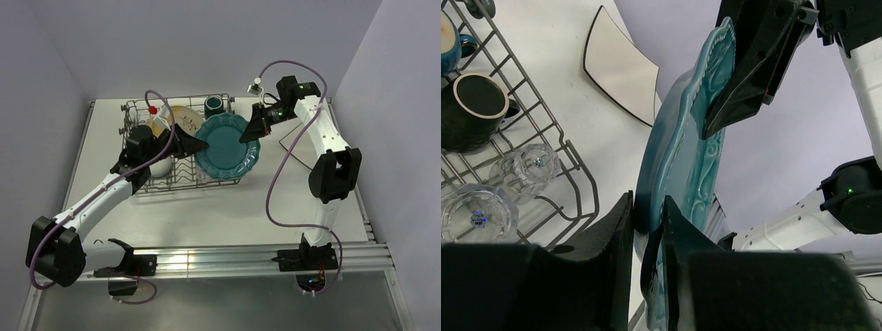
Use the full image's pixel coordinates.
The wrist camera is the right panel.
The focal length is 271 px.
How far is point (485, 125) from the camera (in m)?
0.271
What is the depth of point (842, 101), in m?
0.605
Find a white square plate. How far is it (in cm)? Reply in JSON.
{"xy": [616, 77], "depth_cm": 59.2}
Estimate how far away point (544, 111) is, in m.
0.426
